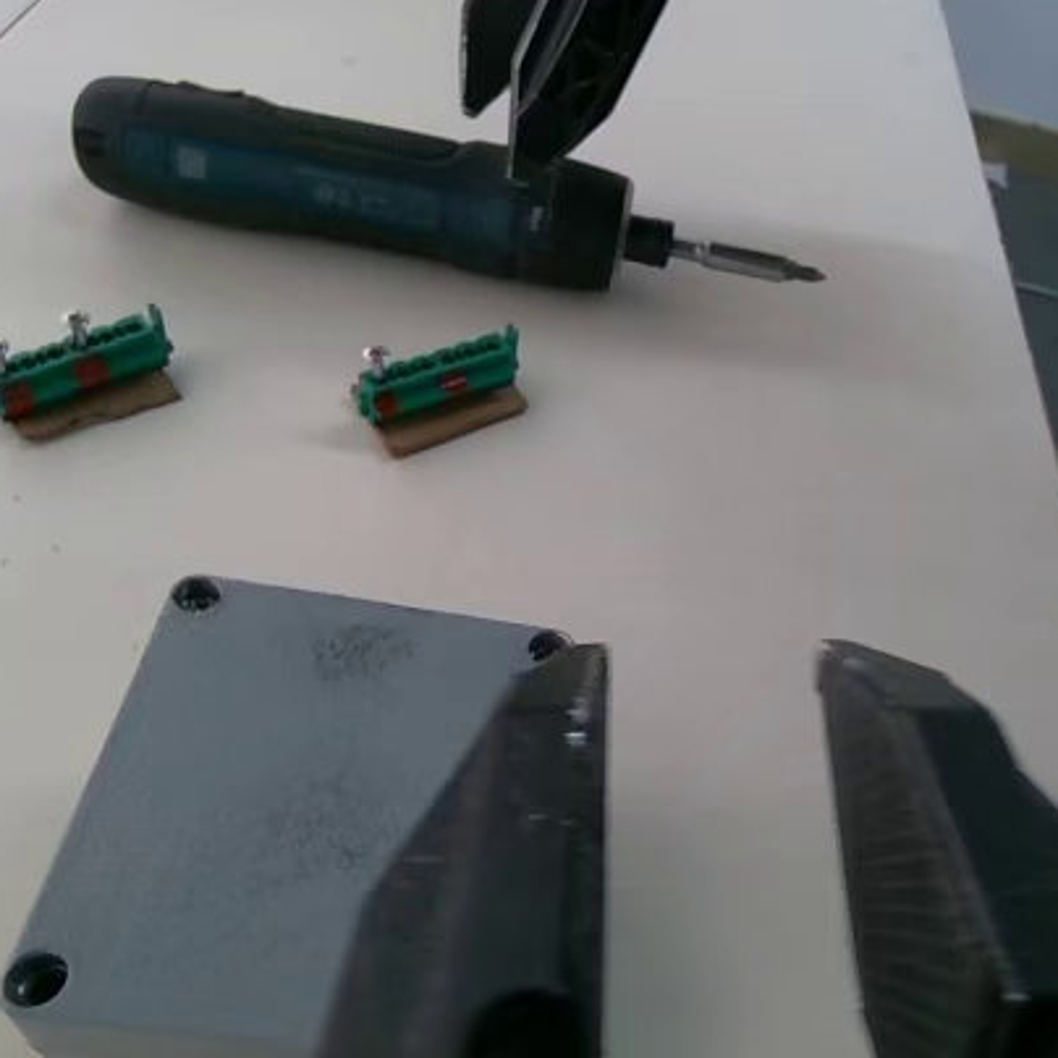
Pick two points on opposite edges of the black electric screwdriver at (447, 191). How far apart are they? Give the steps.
Real size ~ 3.2 cm
Edges: (435, 258), (457, 145)
Size in the image = sqrt((457 - 435)**2 + (258 - 145)**2) = 115 px
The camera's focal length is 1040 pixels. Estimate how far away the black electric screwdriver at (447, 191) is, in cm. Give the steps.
Distance = focal length * real size / size in the image = 1040 * 3.2 / 115 = 28.9 cm
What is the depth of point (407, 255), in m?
0.328
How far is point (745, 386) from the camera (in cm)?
31.6
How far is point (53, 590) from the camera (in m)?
0.235
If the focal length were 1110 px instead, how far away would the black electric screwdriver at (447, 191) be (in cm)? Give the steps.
Distance = focal length * real size / size in the image = 1110 * 3.2 / 115 = 30.9 cm
